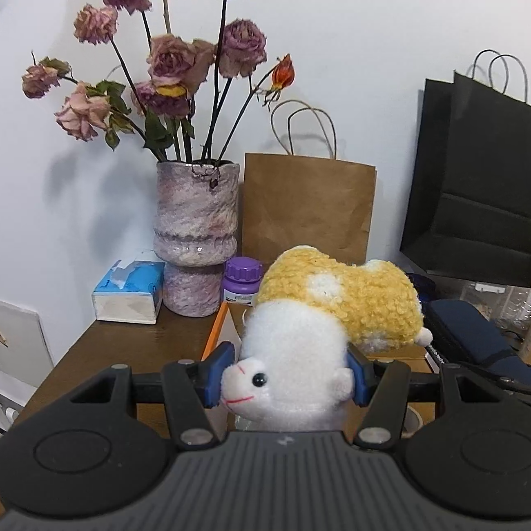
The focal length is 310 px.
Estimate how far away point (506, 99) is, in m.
0.335
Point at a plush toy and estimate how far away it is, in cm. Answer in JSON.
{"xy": [292, 380], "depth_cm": 10.9}
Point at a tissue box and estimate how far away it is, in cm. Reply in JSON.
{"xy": [128, 293], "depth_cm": 40.0}
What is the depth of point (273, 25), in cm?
38.6
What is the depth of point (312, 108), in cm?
44.5
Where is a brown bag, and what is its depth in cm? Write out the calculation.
Pixel: (314, 201)
Edge pixels: (243, 182), (374, 185)
Size in pixels = √((374 - 243)² + (185 - 182)²) = 131 px
True size ≈ 20.1 cm
Depth = focal length · true size / size in pixels = 310 · 20.1 / 131 = 47.6 cm
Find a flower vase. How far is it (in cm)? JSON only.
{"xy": [197, 196], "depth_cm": 38.1}
